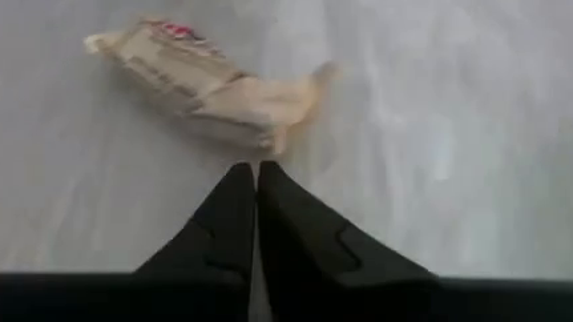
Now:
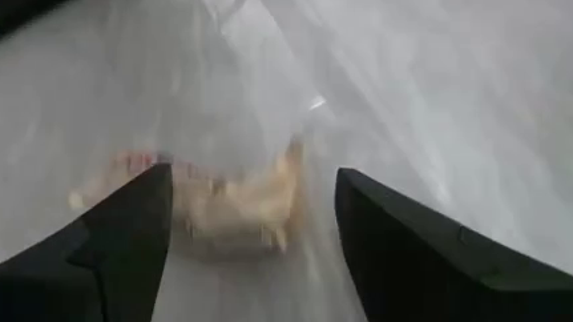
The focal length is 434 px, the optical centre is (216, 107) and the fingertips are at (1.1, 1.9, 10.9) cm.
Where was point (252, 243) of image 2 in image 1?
[248, 137]
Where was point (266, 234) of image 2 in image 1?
[265, 134]
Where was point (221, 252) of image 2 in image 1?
[215, 136]
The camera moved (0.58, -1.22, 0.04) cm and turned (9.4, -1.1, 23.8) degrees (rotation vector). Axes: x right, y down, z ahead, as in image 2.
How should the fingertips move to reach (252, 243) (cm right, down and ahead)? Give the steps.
Same point in image 1: (248, 137)
Lens distortion: small
Corrected for the turn = (248, 137) rotated by (-9.4, 1.1, -23.8) degrees = (281, 190)
Shift in y = 190 - 243 = -53 px
Pixels from centre = 190 - 107 = 83 px
Depth = (focal length * move down - pixels from centre * move ahead) / shift = (434 * (-1.22) - 83 * 0.04) / (-53) = (-529.48 - 3.32) / (-53) = -532.8 / (-53) = 10.1 cm
Right of the camera = (x - centre x) * depth / focal length = (252 - 216) * 10.1 / 434 = 0.8 cm
Down from the camera = (y - centre y) * depth / focal length = (243 - 107) * 10.1 / 434 = 3.2 cm
Offset = (right, down, depth) - fingertips = (0.8, 3.2, 10.1) - (1.1, 1.9, 10.9) = (-0.3, 1.3, -0.8) cm
Between the fingers? yes
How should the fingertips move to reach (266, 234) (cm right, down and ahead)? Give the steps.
Same point in image 1: (265, 134)
Lens distortion: small
Corrected for the turn = (265, 134) rotated by (-9.4, 1.1, -23.8) degrees = (296, 180)
Shift in y = 180 - 234 = -54 px
Pixels from centre = 180 - 107 = 73 px
Depth = (focal length * move down - pixels from centre * move ahead) / shift = (434 * (-1.22) - 73 * 0.04) / (-54) = (-529.48 - 2.92) / (-54) = -532.4 / (-54) = 9.9 cm
Right of the camera = (x - centre x) * depth / focal length = (266 - 216) * 9.9 / 434 = 1.1 cm
Down from the camera = (y - centre y) * depth / focal length = (234 - 107) * 9.9 / 434 = 2.9 cm
Offset = (right, down, depth) - fingertips = (1.1, 2.9, 9.9) - (1.1, 1.9, 10.9) = (0.0, 1.0, -1.0) cm
Between the fingers? yes
